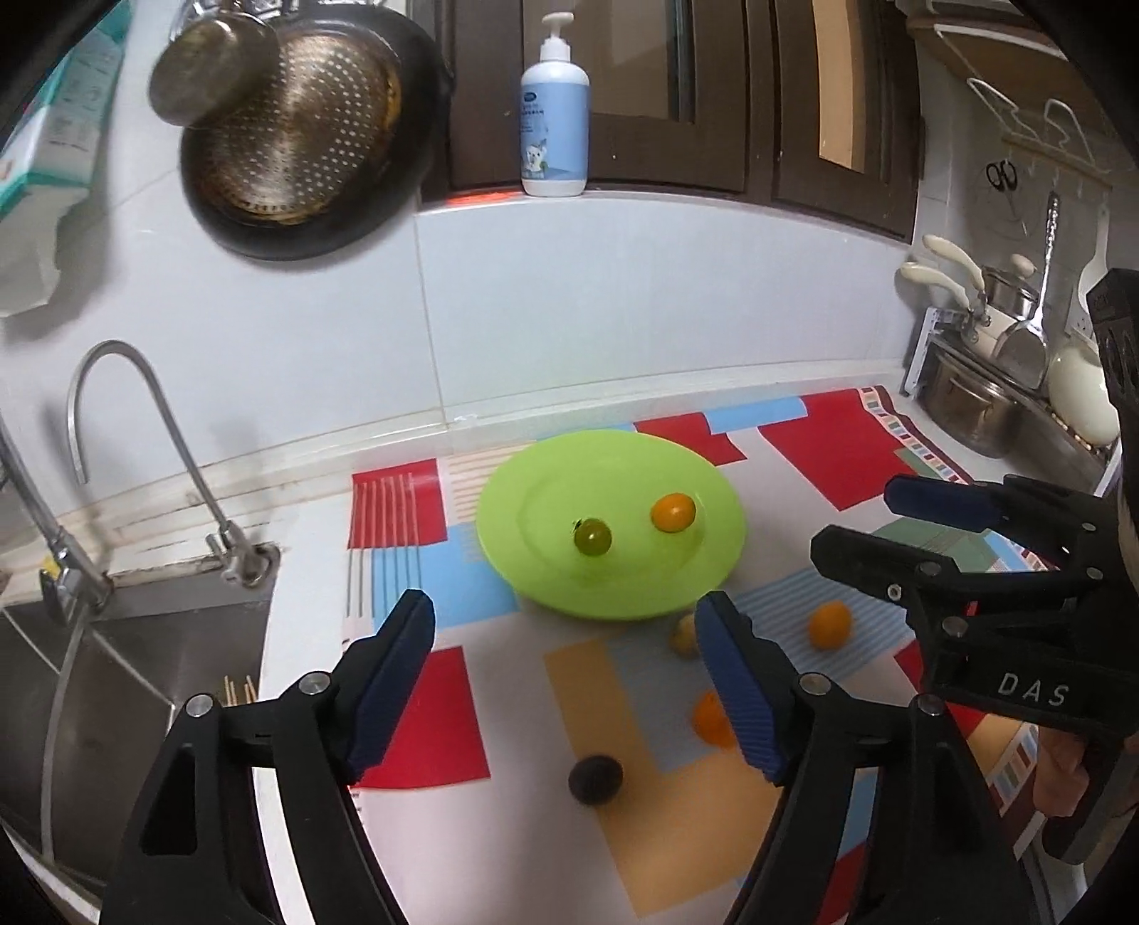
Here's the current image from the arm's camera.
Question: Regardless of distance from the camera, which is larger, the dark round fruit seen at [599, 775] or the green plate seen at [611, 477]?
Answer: The green plate

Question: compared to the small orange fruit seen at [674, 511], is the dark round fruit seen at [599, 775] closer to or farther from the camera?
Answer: Closer

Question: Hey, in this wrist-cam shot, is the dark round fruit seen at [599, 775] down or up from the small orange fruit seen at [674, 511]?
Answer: Down

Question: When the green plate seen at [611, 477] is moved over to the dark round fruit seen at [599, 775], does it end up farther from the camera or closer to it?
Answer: Closer

